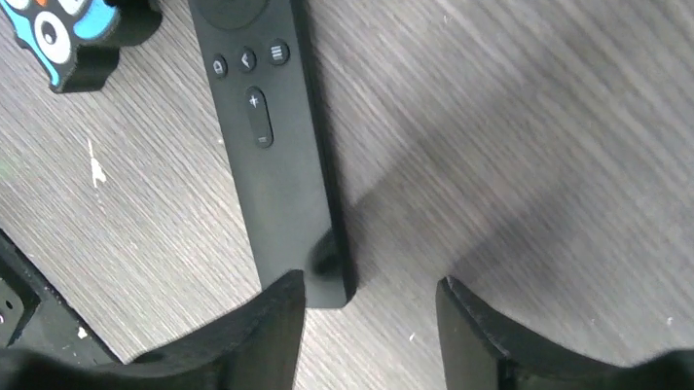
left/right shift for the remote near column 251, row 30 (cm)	left by 3.7
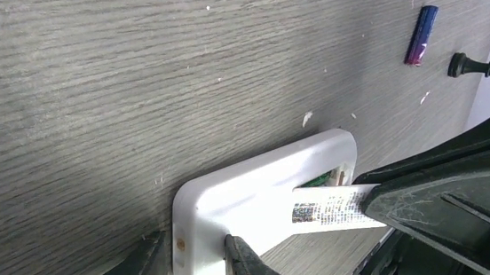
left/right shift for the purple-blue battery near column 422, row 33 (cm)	right by 16.9
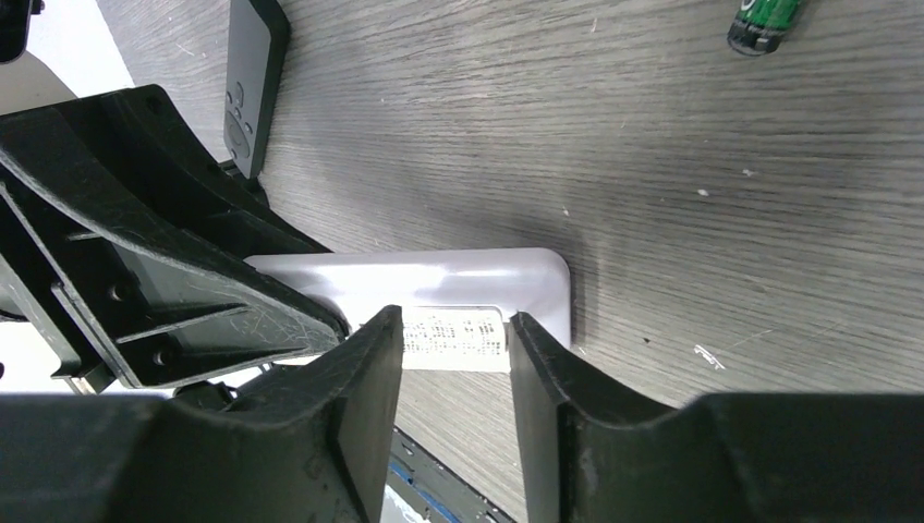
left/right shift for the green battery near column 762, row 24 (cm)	right by 6.0
